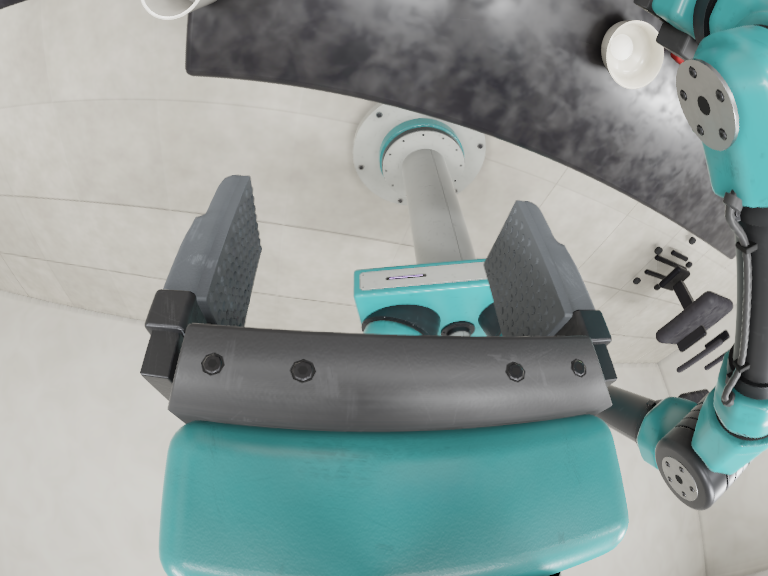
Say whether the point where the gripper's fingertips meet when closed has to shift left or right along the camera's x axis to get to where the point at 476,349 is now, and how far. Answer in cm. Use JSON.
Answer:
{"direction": "right", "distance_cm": 2.0}

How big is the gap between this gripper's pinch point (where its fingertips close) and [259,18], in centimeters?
40.5

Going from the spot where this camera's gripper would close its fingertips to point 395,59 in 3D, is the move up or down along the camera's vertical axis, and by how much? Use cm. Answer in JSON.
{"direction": "up", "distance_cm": 27.8}

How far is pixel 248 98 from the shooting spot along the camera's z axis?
1.103m

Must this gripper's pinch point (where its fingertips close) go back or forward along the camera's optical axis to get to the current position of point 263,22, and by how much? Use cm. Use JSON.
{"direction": "forward", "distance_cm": 20.4}

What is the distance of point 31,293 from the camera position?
189.1cm

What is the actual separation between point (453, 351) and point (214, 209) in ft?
0.258

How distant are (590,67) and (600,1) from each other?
108mm

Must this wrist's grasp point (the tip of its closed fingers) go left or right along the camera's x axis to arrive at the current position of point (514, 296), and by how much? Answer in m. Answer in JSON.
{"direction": "right", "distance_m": 0.048}

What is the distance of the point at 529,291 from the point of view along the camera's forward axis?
0.362 ft

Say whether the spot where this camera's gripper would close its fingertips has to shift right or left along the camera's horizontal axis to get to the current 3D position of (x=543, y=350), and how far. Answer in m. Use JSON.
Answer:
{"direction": "right", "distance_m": 0.037}

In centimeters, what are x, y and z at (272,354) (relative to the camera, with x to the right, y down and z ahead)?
(-2.1, 1.3, 6.3)

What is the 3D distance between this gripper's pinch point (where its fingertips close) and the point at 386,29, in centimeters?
38.0

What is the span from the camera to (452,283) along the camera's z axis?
0.732 metres

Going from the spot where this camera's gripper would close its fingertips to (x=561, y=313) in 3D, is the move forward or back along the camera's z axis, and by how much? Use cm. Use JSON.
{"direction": "back", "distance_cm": 3.8}

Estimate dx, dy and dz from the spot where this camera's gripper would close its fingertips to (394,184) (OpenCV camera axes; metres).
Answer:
(0.042, -0.380, 1.189)

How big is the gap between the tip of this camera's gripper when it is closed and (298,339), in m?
0.074

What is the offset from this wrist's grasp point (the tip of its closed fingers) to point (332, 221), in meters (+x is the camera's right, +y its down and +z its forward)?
(-0.247, -0.295, 1.508)

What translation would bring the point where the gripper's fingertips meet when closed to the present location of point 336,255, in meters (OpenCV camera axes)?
(-0.251, -0.148, 1.701)

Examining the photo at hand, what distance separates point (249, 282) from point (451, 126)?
4.235 ft
